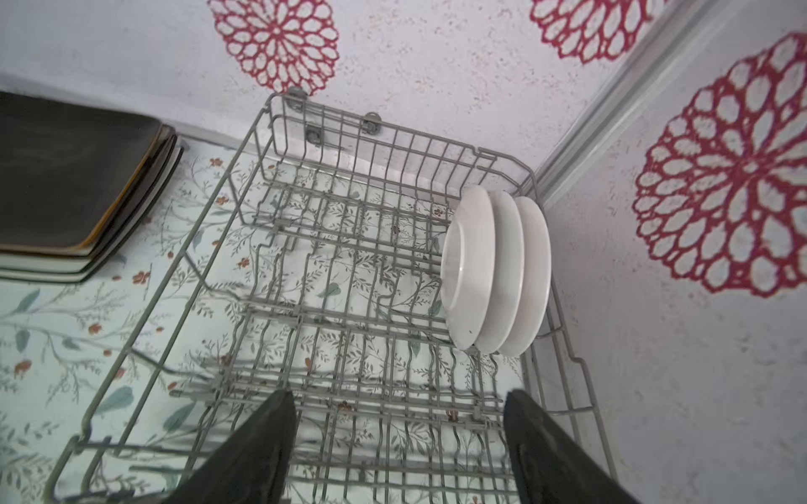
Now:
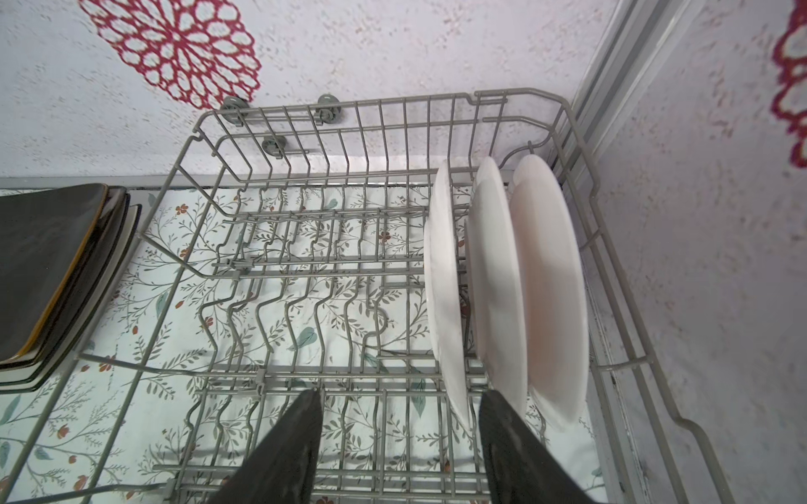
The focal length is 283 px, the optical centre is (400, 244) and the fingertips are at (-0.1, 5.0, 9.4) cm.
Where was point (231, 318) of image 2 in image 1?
[267, 263]
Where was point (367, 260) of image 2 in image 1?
[382, 243]
